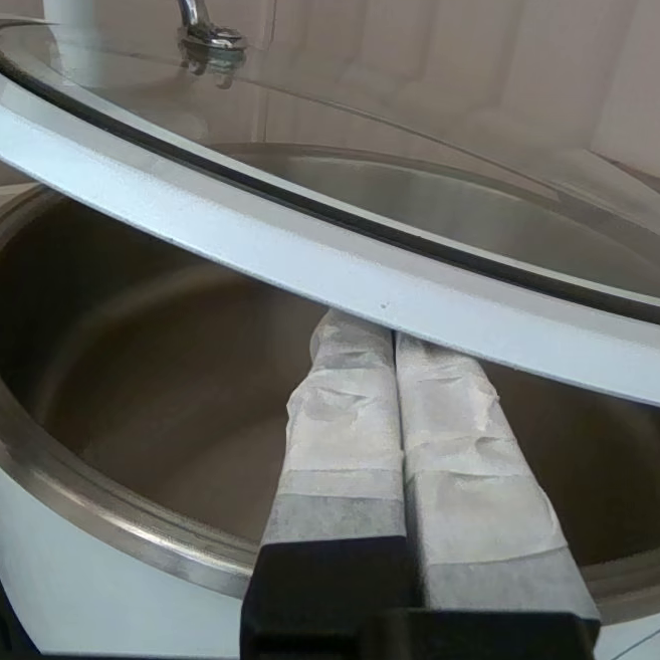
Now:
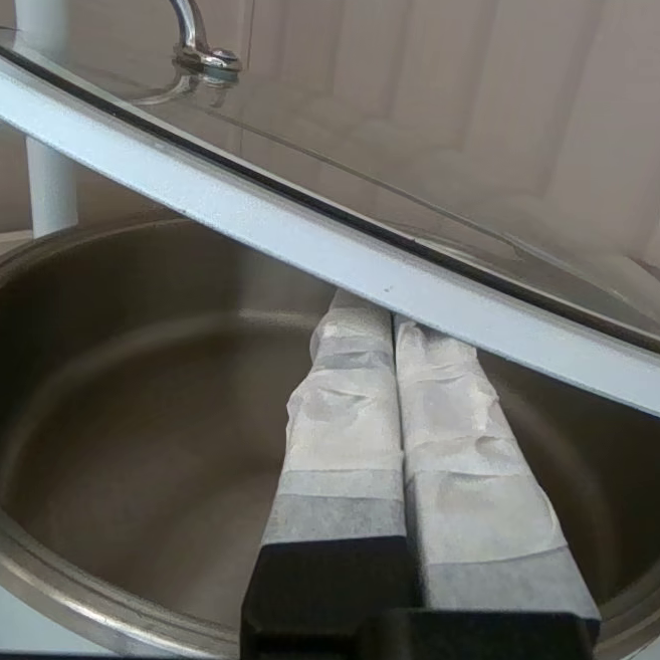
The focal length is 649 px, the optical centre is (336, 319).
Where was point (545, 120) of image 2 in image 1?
[597, 46]
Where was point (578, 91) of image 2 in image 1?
[633, 13]
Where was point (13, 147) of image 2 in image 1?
hidden
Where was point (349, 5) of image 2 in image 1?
out of view
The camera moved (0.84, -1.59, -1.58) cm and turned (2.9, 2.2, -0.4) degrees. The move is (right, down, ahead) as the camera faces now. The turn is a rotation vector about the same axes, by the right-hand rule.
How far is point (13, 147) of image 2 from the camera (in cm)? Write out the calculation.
Match in image 1: hidden, so can't triangulate
Depth ≈ 54.7 cm
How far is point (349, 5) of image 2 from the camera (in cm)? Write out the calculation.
Match in image 1: out of view, so can't triangulate
Depth ≈ 56.4 cm
